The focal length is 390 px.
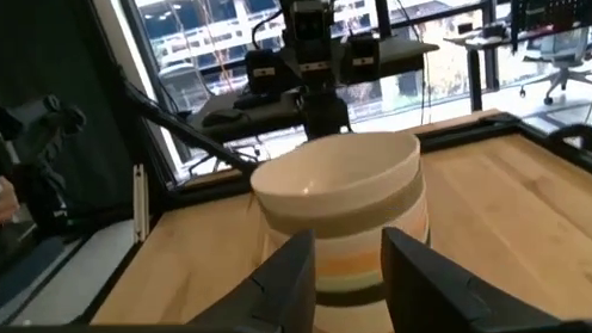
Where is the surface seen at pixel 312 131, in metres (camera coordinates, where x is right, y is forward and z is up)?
(0.032, 0.741, 0.065)

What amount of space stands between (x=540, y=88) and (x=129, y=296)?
381.0cm

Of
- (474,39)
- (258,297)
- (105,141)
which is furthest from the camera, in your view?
(105,141)

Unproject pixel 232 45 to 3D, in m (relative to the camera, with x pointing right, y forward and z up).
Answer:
(-0.594, 3.729, 1.135)

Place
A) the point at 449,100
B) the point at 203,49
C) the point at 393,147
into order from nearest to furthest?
1. the point at 393,147
2. the point at 449,100
3. the point at 203,49

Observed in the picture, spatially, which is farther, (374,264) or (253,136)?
(253,136)

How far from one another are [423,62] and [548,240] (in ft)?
2.562

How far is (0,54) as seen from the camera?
2.522 metres

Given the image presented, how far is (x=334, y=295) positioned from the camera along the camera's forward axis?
1.058 feet

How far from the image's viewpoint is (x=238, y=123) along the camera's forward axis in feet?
3.704

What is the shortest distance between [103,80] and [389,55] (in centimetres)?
75.5

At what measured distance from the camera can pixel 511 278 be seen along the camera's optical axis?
0.404 metres

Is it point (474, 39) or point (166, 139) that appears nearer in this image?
point (166, 139)

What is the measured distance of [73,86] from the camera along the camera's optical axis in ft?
8.625

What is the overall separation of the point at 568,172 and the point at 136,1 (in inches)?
150.91

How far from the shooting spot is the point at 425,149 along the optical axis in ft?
2.517

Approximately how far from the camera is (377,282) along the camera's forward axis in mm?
316

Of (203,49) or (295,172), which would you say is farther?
(203,49)

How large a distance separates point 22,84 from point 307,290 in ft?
10.208

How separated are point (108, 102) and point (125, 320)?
0.405 meters

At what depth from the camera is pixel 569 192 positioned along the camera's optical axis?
0.520 meters

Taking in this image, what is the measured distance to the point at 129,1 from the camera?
354.4cm

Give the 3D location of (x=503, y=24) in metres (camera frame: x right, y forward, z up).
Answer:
(1.314, 2.404, 0.900)
